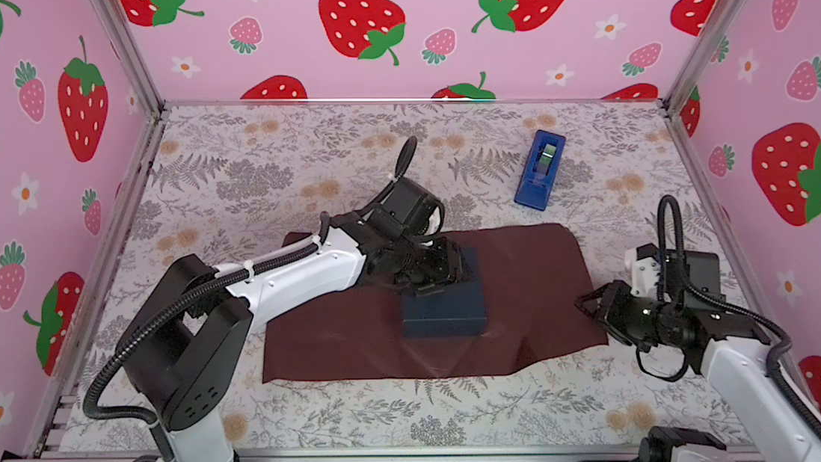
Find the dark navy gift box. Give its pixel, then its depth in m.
(437, 315), 0.841 m
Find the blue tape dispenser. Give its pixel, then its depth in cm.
(536, 182), 102.0 cm
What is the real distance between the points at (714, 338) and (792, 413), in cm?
10.5
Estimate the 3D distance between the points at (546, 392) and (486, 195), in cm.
37.7
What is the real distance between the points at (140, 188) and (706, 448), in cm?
103.6
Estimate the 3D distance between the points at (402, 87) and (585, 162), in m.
0.43
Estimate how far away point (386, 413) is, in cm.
82.7
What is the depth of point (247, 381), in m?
0.86
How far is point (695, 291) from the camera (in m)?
0.67
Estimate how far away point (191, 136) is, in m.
1.18
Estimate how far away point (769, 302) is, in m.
0.99
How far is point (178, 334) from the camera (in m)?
0.49
